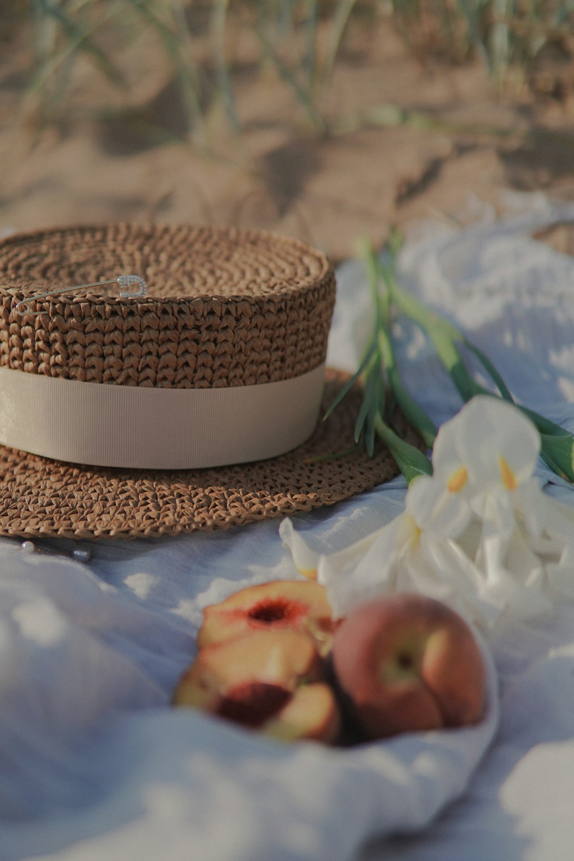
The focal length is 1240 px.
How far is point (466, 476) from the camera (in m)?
0.517
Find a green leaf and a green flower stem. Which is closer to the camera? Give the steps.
Green leaf: at (404, 453), depth ≈ 63.7 cm
Green flower stem: at (388, 349), depth ≈ 76.5 cm
Compare the depths: 63.7 < 76.5
Answer: green leaf
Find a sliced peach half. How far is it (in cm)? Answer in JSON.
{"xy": [264, 686], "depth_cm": 48.8}
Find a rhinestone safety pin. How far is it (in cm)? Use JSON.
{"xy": [84, 287], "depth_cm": 62.4}
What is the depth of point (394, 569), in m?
0.535
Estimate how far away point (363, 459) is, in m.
0.674
